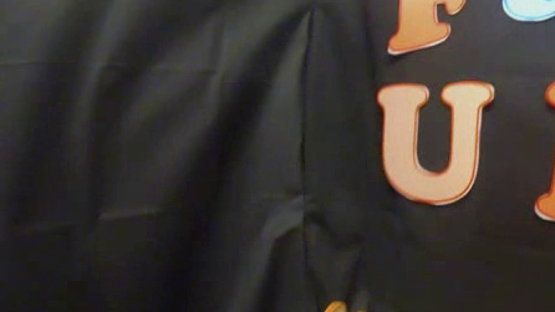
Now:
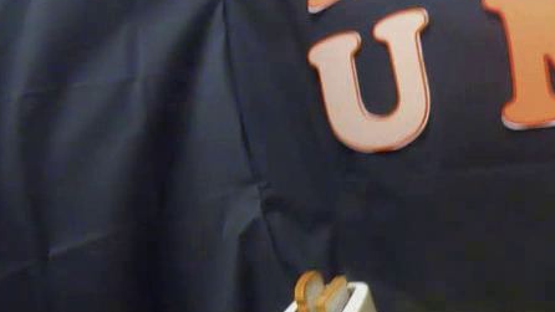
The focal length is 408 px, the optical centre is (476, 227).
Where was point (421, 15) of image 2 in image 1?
[488, 90]
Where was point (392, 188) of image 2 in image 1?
[423, 236]
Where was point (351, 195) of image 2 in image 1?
[387, 232]
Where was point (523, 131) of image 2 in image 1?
[550, 222]
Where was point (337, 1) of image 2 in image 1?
[416, 50]
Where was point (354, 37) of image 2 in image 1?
[423, 92]
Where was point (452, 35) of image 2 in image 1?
[511, 117]
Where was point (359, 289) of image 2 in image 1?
out of view
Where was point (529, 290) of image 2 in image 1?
out of view
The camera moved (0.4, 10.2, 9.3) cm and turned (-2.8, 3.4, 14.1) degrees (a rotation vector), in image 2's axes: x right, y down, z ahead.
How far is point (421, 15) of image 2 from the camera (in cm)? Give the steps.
Same point in image 1: (488, 90)
Lens distortion: too large to triangulate
Depth by eye ~ 62.8 cm
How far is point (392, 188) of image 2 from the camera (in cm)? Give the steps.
Same point in image 1: (423, 236)
Lens distortion: too large to triangulate
Depth by eye ~ 78.1 cm
